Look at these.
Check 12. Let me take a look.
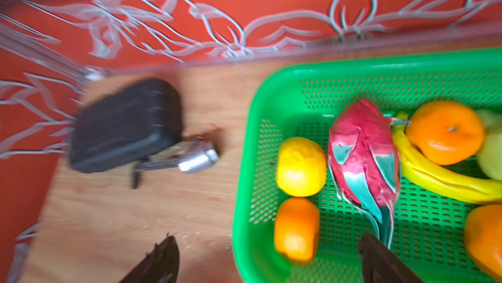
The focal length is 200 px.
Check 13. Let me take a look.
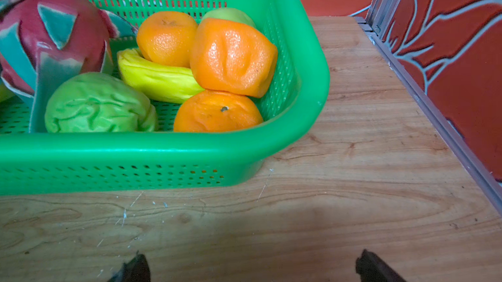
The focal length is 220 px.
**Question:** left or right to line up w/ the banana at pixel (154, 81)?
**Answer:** Left

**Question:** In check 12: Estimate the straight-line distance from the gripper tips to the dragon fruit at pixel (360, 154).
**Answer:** Approx. 17.4 centimeters

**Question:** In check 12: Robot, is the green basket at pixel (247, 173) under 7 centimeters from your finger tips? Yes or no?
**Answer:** No

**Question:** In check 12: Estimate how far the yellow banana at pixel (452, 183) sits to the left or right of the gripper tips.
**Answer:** Right 21.2 centimeters

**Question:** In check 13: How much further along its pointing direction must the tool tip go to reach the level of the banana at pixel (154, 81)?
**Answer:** Approx. 16.0 centimeters

